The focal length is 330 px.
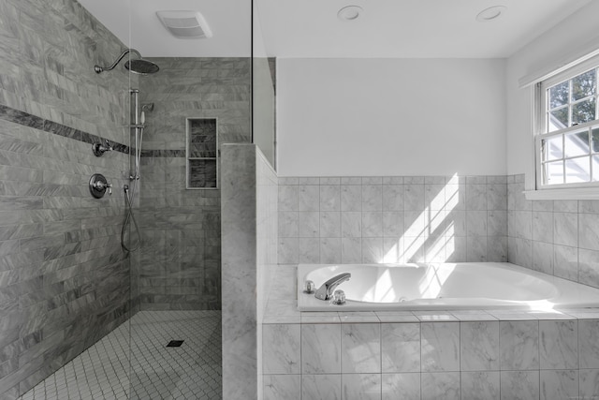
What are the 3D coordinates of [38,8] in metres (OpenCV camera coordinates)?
(-1.46, -1.07, 1.86)

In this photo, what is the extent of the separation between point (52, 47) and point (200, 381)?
6.68 feet

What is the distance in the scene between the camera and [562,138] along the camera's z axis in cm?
244

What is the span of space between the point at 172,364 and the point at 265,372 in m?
0.43

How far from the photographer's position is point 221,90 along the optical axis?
5.01 feet

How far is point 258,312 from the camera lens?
4.99 feet

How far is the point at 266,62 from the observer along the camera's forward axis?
2.40 meters

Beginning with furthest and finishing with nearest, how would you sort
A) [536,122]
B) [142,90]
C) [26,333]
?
[536,122] → [26,333] → [142,90]

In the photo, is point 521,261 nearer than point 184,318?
No

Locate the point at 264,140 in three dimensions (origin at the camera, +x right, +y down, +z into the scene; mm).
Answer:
(-216, -369, 2043)

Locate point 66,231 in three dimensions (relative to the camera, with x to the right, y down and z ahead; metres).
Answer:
(-1.43, 0.20, 2.03)

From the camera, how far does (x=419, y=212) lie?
2.94 m

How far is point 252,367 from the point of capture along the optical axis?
4.86ft

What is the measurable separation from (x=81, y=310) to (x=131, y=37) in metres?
1.62

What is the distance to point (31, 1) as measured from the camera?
5.96ft

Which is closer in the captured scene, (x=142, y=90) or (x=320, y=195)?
(x=142, y=90)

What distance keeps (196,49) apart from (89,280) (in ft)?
5.20

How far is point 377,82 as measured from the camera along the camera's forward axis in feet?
9.70

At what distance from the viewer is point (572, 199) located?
2.26 m

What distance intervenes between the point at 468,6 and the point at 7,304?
321 cm

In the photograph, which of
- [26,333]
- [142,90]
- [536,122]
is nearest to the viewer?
[142,90]

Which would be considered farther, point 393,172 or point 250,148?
point 393,172

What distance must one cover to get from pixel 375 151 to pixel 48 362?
272 cm
